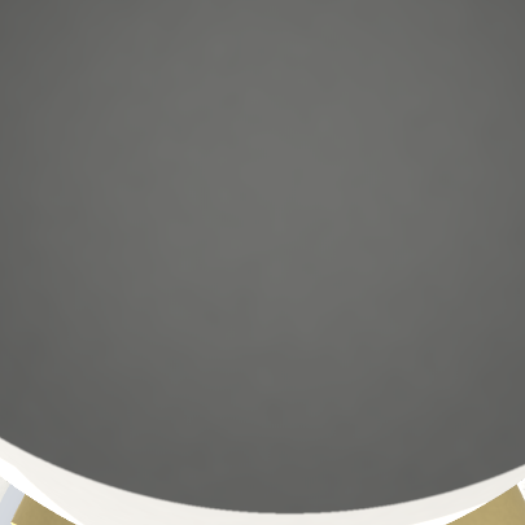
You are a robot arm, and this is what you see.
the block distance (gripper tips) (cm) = 10
